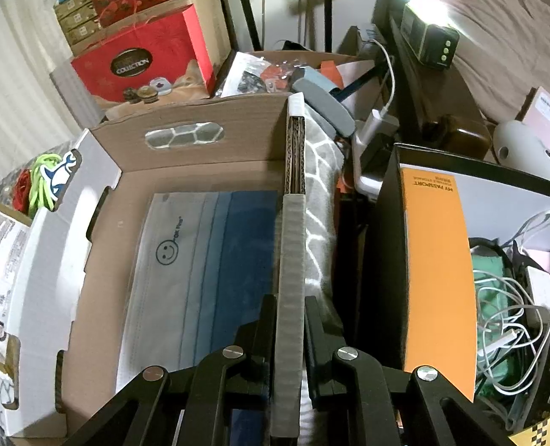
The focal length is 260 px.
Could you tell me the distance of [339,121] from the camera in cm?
46.1

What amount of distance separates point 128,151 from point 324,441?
255mm

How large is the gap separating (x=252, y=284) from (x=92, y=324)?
0.128m

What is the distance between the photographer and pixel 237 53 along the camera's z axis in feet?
1.784

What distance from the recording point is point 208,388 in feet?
0.200

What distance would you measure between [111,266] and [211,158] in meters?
0.114

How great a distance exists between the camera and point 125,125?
0.171m

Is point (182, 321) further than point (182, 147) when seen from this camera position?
No

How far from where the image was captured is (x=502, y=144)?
0.383 m

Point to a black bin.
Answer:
(383,259)

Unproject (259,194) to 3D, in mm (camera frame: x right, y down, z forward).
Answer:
(-11, -20, 181)

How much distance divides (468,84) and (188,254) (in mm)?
696

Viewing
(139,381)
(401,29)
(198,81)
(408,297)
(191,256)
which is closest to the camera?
(139,381)

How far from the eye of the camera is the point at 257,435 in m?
0.105

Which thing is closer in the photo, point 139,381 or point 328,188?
point 139,381

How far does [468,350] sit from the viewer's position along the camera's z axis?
8.0 centimetres

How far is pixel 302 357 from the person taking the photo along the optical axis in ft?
0.243

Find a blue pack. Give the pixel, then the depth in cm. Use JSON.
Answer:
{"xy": [201, 276], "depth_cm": 15.5}

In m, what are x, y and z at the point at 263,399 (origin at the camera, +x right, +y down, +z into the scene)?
(-0.004, 0.050, 0.061)
